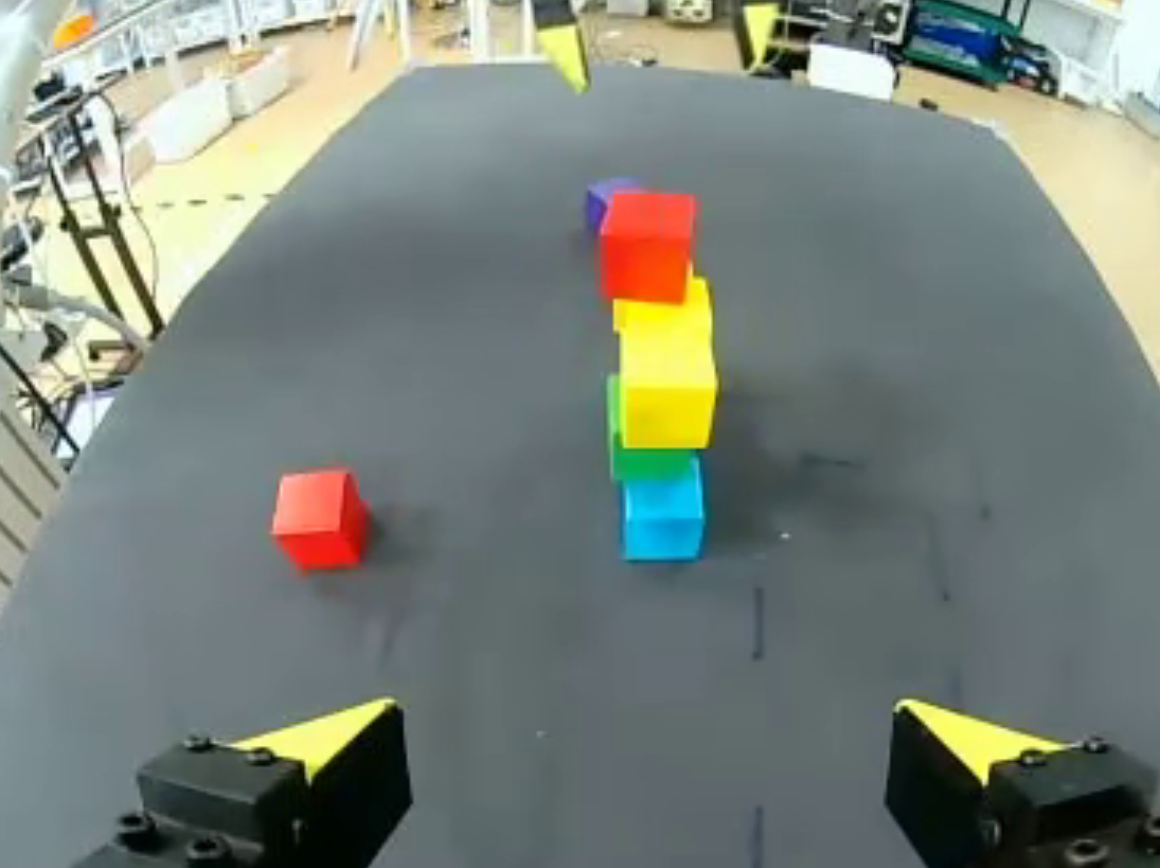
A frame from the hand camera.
| width (the yellow cube @ x=668, y=364) | 1.2 inches |
| distance from camera to the yellow cube @ x=668, y=364 | 8.5 inches |
| depth reading for the red cube @ x=322, y=516 | 9.4 inches |
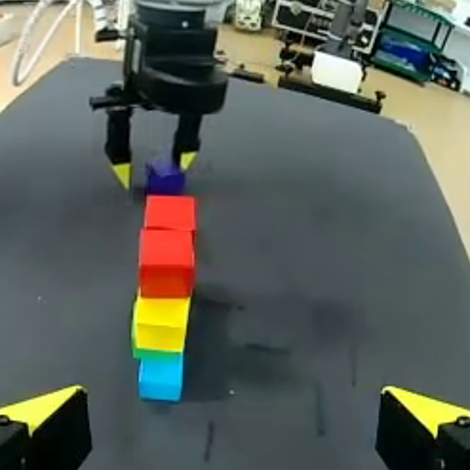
| width (the red cube @ x=166, y=252) | 1.2 inches |
| distance from camera to the small purple cube @ x=166, y=179 | 16.4 inches |
| depth reading for the red cube @ x=166, y=252 | 8.8 inches |
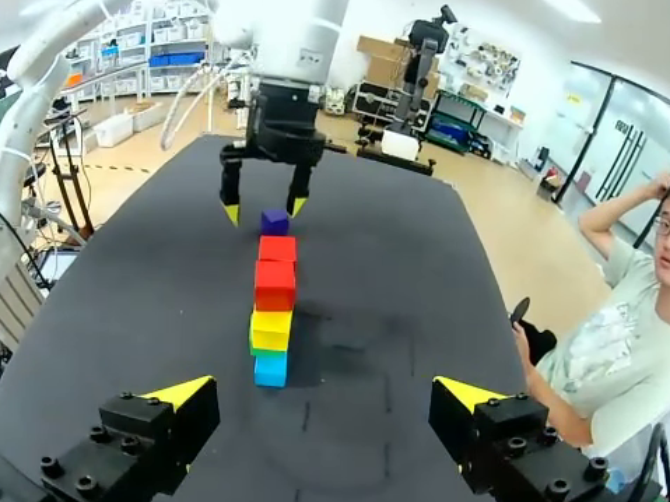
| distance from camera to the red cube @ x=274, y=277 | 8.7 inches |
| depth reading for the small purple cube @ x=274, y=218 | 16.4 inches |
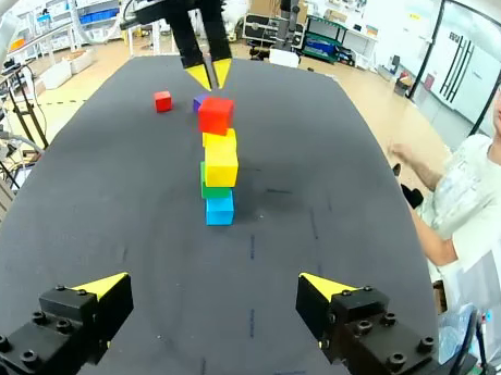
| distance from camera to the yellow cube @ x=221, y=160 | 8.5 inches |
| depth reading for the red cube @ x=217, y=111 | 8.6 inches |
